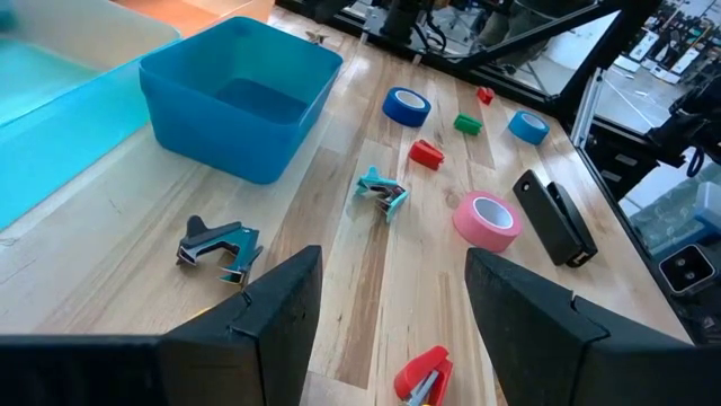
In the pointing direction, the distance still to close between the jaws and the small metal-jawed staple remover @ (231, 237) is 12.5 cm.
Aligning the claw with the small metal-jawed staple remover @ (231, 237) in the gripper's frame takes 9.8 cm left and 4.7 cm down.
